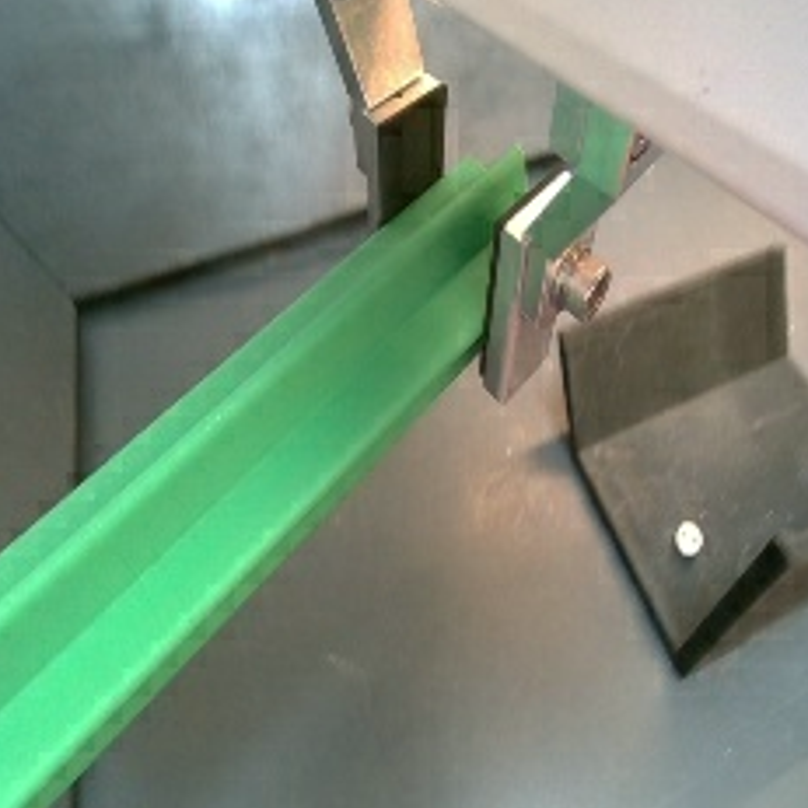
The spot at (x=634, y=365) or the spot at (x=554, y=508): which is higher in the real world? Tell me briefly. It's the spot at (x=634, y=365).
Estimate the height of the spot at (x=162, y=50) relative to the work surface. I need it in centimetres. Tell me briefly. Its height is 6.5 cm.
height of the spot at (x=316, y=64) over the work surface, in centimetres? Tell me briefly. Its height is 5.2 cm.
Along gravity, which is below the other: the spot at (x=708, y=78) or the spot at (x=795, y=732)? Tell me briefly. The spot at (x=795, y=732) is lower.
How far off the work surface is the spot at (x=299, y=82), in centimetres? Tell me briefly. Its height is 4.9 cm.
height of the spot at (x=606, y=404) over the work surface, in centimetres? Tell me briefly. It's 1.6 cm up.
